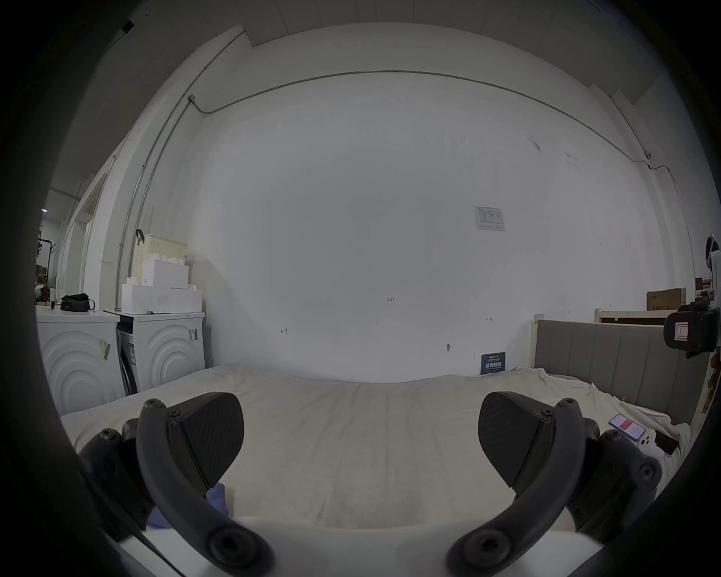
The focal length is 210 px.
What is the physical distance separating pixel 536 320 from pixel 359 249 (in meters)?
1.184

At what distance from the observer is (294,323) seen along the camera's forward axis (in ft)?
4.024

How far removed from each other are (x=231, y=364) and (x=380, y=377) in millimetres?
953

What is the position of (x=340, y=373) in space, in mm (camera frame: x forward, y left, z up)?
(1172, 121, -489)

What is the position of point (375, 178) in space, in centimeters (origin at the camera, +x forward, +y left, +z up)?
(124.9, -9.3, 70.7)

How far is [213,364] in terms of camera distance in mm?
1260

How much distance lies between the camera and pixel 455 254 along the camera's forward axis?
116.9 centimetres

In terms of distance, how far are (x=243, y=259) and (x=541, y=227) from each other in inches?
82.59

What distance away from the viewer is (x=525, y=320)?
1.087 metres

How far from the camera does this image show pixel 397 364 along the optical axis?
1.147 metres

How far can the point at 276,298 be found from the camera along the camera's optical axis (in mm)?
1252

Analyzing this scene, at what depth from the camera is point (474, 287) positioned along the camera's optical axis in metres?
1.143

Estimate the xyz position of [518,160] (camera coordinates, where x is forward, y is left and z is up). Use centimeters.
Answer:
(116.3, -123.3, 101.1)

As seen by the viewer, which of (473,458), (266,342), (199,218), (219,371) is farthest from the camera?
(199,218)

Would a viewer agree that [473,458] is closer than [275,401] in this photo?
Yes

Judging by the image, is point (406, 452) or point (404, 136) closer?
point (406, 452)

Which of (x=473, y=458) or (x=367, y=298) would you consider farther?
(x=367, y=298)

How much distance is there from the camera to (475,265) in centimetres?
115.3

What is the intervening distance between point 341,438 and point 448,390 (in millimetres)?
584

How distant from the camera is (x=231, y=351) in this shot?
4.115 ft

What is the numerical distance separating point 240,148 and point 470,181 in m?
1.872

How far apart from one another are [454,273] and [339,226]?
2.426 feet

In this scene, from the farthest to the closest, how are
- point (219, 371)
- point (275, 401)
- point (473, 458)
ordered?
point (219, 371)
point (275, 401)
point (473, 458)
